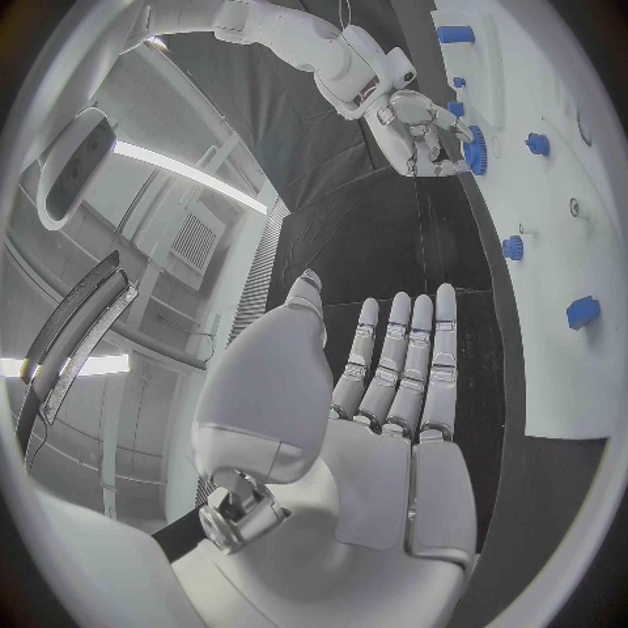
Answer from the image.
(1) Could you estimate how far pixel x=226, y=144 is from the camera in metres?
Solution: In camera coordinates, pixel x=226, y=144 has a depth of 1.87 meters.
(2) What depth does the camera see pixel x=158, y=308 at in metres?
Solution: Pixel x=158, y=308 sits 1.85 meters from the camera.
(3) Depth check: which is nearer the camera, pixel x=310, y=165 or pixel x=178, y=310?
Solution: Of pixel x=310, y=165 and pixel x=178, y=310, the shallower in depth is pixel x=310, y=165.
(4) Farther one, pixel x=420, y=259 or pixel x=195, y=308?
Solution: Of pixel x=420, y=259 and pixel x=195, y=308, the camera is farther from pixel x=195, y=308.
(5) What's the distance between pixel x=310, y=165 and pixel x=472, y=297 in metres?
Solution: The actual distance between pixel x=310, y=165 and pixel x=472, y=297 is close to 1.26 meters.
